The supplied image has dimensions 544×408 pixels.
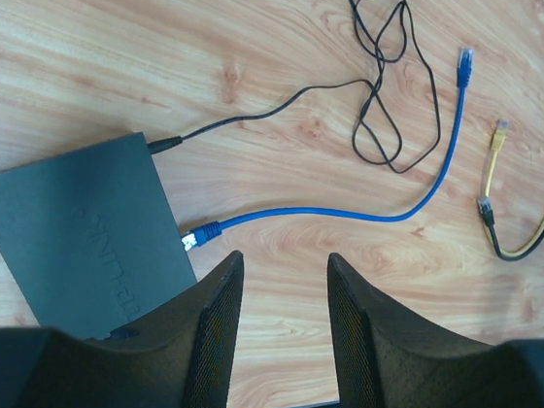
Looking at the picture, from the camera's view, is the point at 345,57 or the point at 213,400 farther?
the point at 345,57

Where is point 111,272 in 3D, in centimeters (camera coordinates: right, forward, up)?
(-10.5, 25.1, -4.5)

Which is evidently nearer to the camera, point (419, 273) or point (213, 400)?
point (213, 400)

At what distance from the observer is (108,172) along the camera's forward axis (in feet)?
0.79

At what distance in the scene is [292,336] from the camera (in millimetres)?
369

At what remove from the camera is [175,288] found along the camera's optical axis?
27.5 centimetres

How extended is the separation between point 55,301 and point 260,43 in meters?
0.24

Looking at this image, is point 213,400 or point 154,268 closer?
point 213,400

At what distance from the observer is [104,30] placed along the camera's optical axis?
252 mm

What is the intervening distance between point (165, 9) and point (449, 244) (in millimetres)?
415

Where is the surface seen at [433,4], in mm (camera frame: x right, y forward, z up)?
(177, 407, 219)

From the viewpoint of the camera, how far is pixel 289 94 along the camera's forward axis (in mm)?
331

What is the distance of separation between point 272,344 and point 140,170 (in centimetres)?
20.7

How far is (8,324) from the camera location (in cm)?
24.7

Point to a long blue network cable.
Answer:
[358, 215]

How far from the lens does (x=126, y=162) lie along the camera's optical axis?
0.25 m

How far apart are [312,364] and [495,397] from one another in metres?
0.38

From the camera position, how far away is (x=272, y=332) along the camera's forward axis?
0.36 meters
